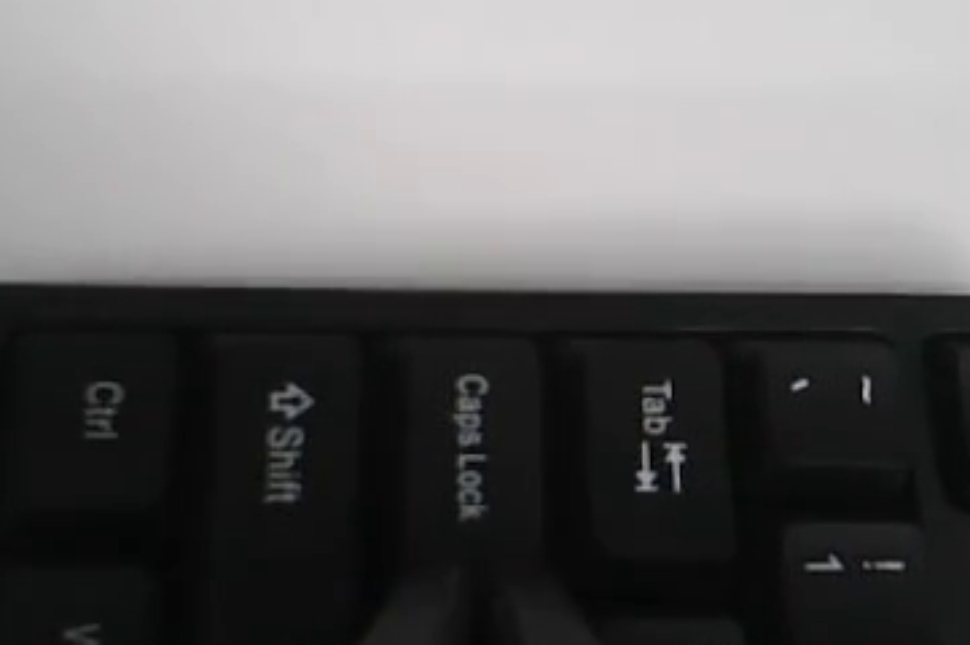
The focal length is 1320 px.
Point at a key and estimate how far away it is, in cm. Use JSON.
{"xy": [471, 393], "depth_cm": 13.5}
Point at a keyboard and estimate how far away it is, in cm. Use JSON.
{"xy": [871, 536], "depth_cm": 13.2}
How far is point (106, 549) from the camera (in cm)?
12.9
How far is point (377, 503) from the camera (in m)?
0.132
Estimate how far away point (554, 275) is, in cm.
16.3
